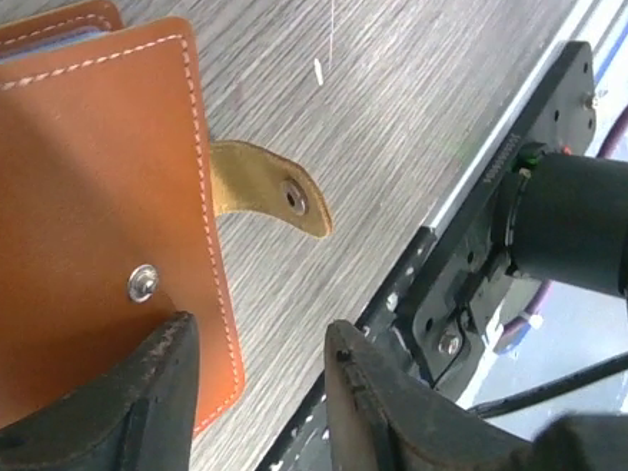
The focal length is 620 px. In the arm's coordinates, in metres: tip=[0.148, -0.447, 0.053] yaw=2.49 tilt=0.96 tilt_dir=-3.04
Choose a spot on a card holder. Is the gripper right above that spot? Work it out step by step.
Card holder: pixel (12, 169)
Spot straight below the gripper: (237, 318)
Offset right in the picture ≈ -0.054 m
Offset up in the picture ≈ 0.043 m
Picture right, in the arm's axes = (cos(yaw), sin(yaw)) = (cos(2.49), sin(2.49)) = (-0.795, 0.606)
Picture up, in the arm's axes = (-sin(yaw), cos(yaw)) = (-0.606, -0.795)
Move = offset right × picture right + offset up × picture up = -0.054 × (-0.795, 0.606) + 0.043 × (-0.606, -0.795) = (0.017, -0.067) m
Target = tip + move = (0.148, -0.447) + (0.017, -0.067) = (0.165, -0.514) m
Length of the move = √(0.017² + (-0.067)²) = 0.069 m
Lined up (within 0.02 m)? 0.069 ≥ 0.02, so no
